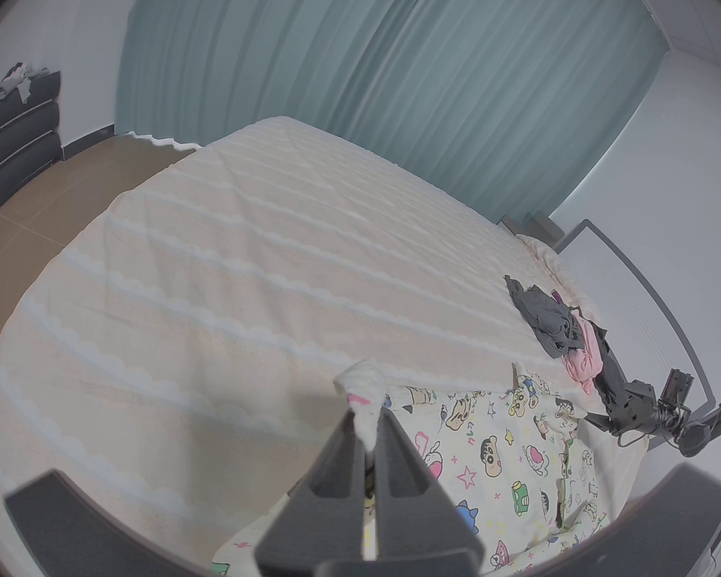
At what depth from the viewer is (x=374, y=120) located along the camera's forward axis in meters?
1.102

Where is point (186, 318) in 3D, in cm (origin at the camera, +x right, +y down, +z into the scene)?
(-16.3, 2.8, 18.1)

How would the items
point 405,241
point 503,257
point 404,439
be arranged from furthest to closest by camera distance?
point 503,257 > point 405,241 > point 404,439

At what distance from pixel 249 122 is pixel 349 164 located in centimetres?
94.8

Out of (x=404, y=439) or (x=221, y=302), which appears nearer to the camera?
(x=404, y=439)

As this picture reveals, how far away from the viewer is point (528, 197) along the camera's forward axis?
1442 millimetres

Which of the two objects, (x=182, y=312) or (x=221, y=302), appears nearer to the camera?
(x=182, y=312)

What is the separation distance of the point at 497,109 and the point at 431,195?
0.847 m

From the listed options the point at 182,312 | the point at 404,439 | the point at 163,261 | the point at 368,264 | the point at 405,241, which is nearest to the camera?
the point at 404,439

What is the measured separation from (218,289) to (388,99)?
4.380 feet

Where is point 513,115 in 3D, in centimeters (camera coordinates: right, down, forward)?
(91.8, -106.2, 100.1)

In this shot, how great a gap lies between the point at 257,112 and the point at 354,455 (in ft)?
5.149

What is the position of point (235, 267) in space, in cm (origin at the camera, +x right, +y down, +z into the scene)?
(-14.5, -2.5, 24.4)

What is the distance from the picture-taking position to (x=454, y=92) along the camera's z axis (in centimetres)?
95.9

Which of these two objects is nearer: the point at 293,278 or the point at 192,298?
the point at 192,298

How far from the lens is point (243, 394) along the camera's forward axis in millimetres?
165

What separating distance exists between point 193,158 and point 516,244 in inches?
57.02

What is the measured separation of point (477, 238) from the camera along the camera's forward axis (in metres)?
0.776

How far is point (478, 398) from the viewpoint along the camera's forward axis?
26.7 centimetres

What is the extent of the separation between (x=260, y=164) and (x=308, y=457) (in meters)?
0.527

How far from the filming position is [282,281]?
261 millimetres

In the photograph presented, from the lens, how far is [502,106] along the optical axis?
3.192 feet

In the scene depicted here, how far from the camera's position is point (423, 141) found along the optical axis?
46.51 inches
